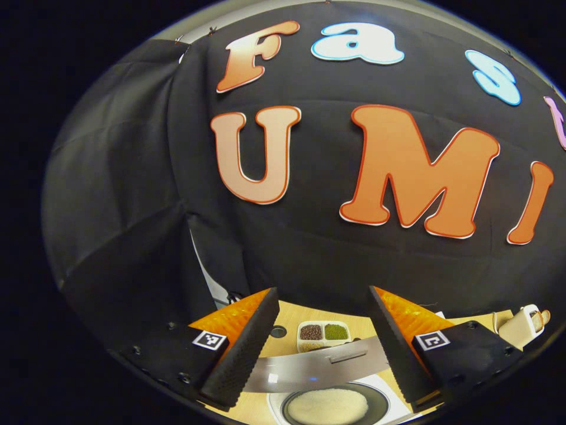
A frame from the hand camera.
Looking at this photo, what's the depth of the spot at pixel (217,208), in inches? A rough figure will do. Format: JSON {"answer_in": 28}
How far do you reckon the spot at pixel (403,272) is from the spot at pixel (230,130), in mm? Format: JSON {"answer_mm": 661}
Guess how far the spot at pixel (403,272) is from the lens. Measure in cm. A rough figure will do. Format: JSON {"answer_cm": 41}
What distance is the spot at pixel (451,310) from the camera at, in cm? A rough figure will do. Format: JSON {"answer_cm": 37}
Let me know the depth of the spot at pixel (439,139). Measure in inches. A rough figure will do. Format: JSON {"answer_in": 10}
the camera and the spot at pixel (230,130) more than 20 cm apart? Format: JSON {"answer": true}
